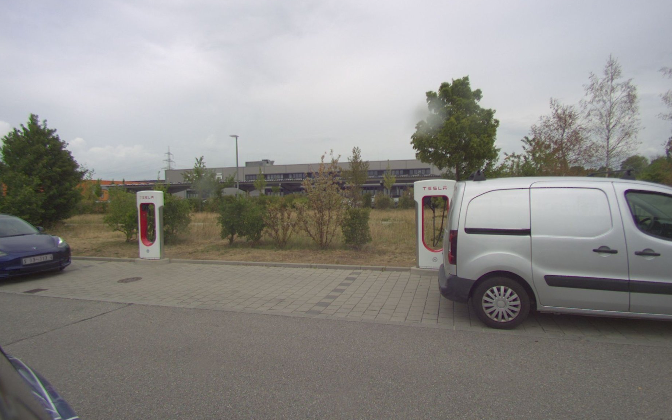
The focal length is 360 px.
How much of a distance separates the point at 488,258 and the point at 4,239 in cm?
961

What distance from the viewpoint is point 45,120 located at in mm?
18296

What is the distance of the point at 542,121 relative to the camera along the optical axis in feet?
70.2

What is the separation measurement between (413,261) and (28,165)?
1904 centimetres

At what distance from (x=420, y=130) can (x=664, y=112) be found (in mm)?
17322

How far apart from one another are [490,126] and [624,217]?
32.4ft

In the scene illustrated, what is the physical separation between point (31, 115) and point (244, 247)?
52.0 feet

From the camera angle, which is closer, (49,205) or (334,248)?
(334,248)

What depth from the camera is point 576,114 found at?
20326 millimetres

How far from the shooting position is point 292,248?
10.4m

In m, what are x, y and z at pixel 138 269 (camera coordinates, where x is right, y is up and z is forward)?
(-4.75, -1.38, 8.66)

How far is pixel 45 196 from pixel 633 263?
21871 mm

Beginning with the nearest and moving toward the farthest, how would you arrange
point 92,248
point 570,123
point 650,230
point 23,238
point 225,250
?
point 650,230, point 23,238, point 225,250, point 92,248, point 570,123

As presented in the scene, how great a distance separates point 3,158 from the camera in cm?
1727

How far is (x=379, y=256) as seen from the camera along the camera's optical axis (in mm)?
9220

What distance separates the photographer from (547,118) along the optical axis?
21073 mm

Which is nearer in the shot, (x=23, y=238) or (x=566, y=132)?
(x=23, y=238)

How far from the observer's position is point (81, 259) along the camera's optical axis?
10000 millimetres

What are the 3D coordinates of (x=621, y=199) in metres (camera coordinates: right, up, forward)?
(3.07, 0.11, 3.96)

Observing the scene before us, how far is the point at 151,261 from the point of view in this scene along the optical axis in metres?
8.96

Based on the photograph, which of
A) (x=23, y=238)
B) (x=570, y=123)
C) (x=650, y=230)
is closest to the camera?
(x=650, y=230)

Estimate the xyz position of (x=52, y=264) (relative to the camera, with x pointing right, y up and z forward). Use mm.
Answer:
(-6244, -1159, 7897)
